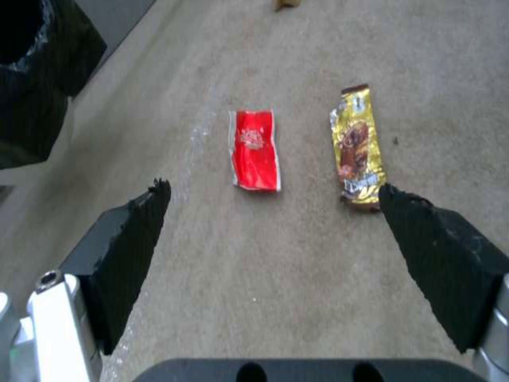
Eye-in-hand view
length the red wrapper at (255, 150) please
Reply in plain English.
A ruler laid along the red wrapper at (255, 150) would read about 14.8 centimeters.
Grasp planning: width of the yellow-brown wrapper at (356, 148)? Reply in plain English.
The physical width of the yellow-brown wrapper at (356, 148) comes out to 7.3 centimeters.
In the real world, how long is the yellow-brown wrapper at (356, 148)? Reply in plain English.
Lengthwise, the yellow-brown wrapper at (356, 148) comes in at around 20.3 centimeters.
